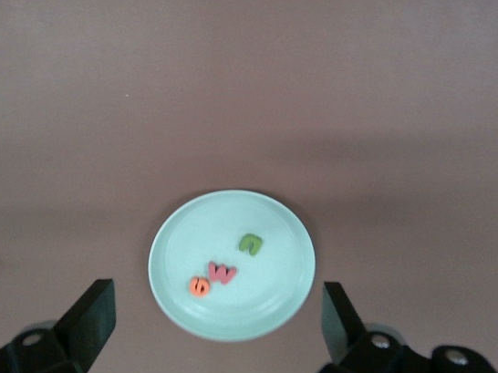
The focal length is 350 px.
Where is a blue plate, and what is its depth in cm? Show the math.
Pixel: (202, 233)
Edge pixels: (149, 265), (314, 265)
Size in the image = 314 - 149 = 165 px
Real size ≈ 19.6 cm
Distance from the camera = focal length × real size / size in the image = 350 × 19.6 / 165 = 41.6 cm
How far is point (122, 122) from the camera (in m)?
0.40
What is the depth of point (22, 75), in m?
0.39
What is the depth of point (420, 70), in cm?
40.4
